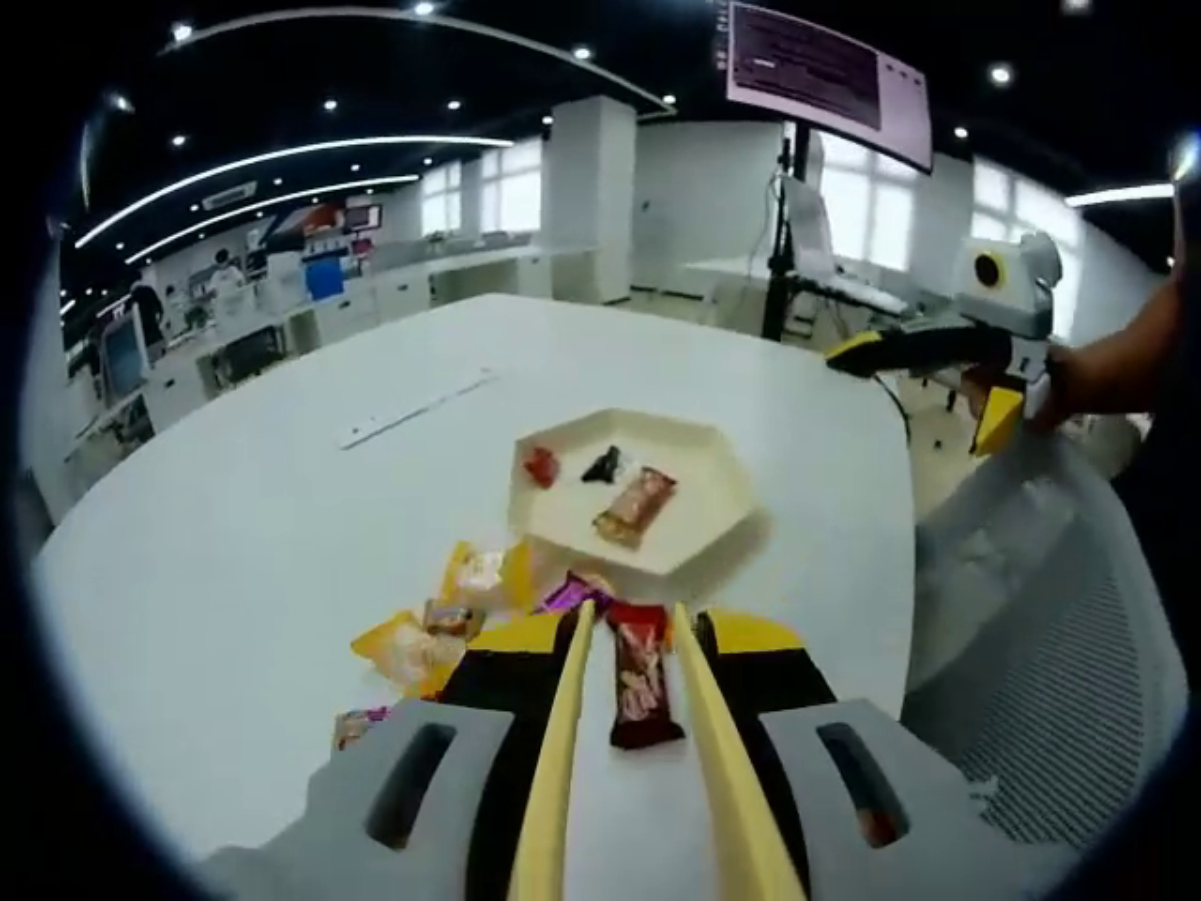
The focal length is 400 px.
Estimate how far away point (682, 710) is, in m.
0.182
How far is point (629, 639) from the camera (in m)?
0.209
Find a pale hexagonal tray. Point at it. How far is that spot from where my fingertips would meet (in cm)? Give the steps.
Where the fingertips would meet: pixel (622, 597), depth ≈ 12.4 cm
Pale hexagonal tray: pixel (710, 502), depth ≈ 33.5 cm
Ahead = object depth - fingertip depth = 33.5 - 12.4 = 21.1 cm
Right of the fingertips ≈ 7.2 cm
Down from the fingertips ≈ -0.1 cm
Distance = √(ahead² + right² + down²) = √(21.1² + 7.2² + (-0.1)²) = 22.3 cm
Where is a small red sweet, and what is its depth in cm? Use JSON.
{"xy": [539, 464], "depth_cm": 34.3}
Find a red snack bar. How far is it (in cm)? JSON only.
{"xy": [644, 723], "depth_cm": 16.5}
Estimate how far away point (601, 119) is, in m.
3.246
